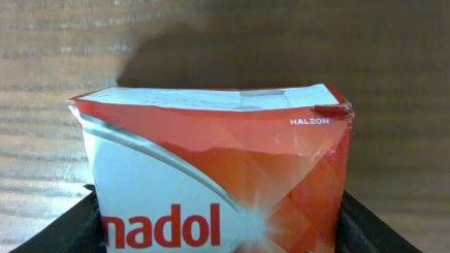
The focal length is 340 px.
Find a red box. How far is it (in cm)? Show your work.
Location: (202, 145)
Opposite edges: (94, 179), (344, 179)
Span in pixels = 344 - 94 = 250 px
Physical span ≈ 5.8 cm
Distance from the camera = focal length * physical span / span in pixels = 340 * 5.8 / 250 = 7.9 cm
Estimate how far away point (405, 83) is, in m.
0.11
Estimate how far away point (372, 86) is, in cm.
10.7
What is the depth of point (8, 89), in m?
0.12
